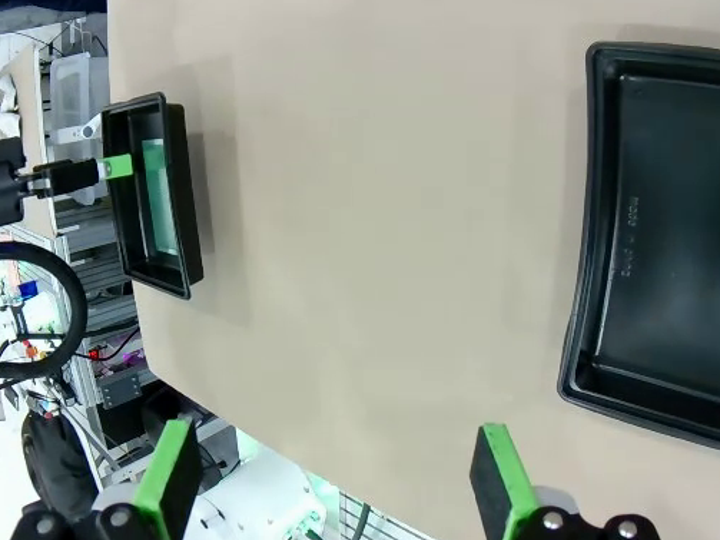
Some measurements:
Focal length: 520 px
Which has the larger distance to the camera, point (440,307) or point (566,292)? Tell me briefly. I think point (440,307).
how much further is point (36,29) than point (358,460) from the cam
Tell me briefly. Roughly 192.1cm.
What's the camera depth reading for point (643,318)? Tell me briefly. 25.5cm, roughly.
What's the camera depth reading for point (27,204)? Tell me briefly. It's about 142.1cm away.
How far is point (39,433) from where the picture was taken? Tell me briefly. I'd say 147.4cm.
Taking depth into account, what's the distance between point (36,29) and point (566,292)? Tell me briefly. approx 323.8cm
